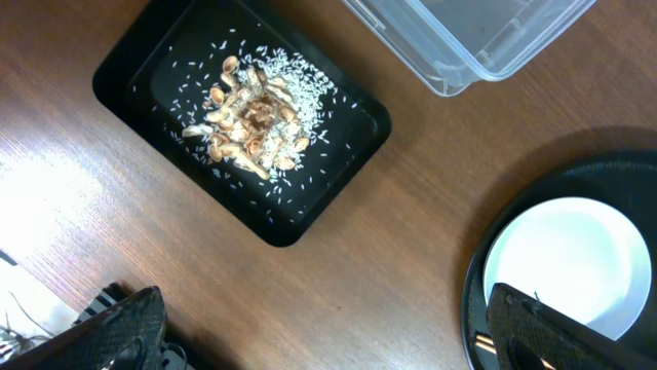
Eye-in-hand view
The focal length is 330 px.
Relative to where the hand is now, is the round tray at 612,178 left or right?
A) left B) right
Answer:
B
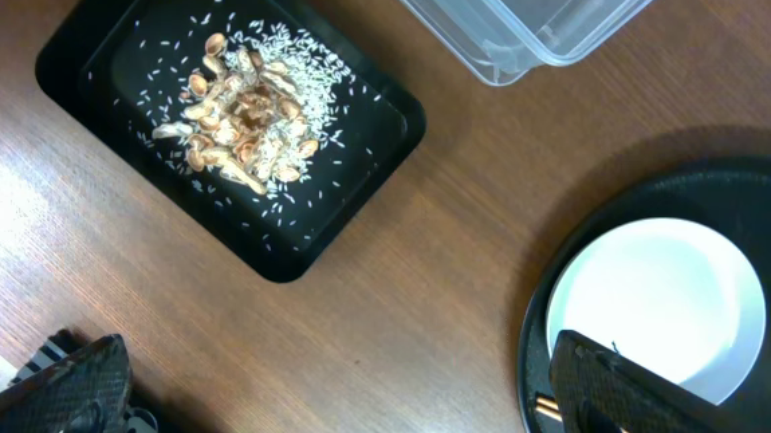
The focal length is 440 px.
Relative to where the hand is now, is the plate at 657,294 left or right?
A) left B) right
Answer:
B
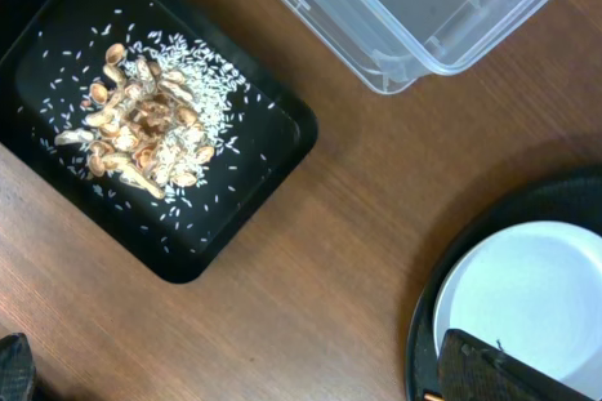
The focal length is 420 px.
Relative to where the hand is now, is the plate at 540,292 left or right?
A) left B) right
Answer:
B
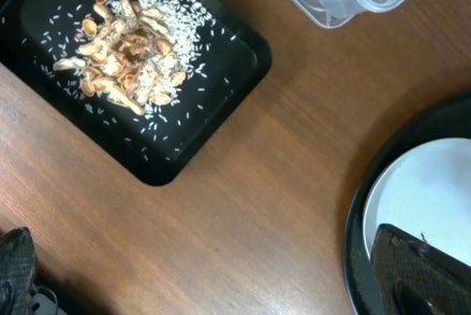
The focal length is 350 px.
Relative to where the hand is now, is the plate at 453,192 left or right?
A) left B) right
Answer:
B
